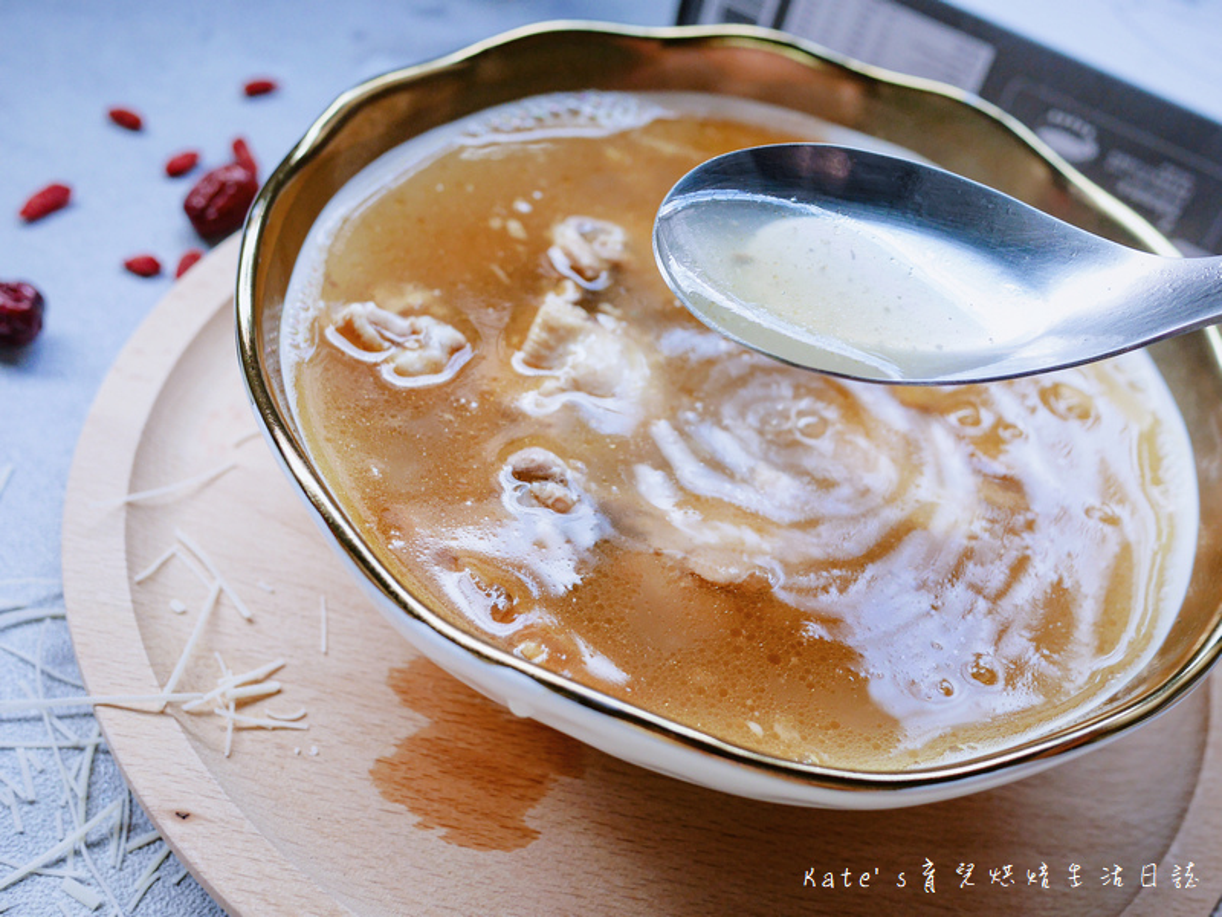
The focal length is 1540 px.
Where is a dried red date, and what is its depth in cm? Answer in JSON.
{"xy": [223, 194], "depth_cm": 29.9}
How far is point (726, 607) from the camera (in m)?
0.217
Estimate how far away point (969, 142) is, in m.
0.274
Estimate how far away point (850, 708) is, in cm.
21.1
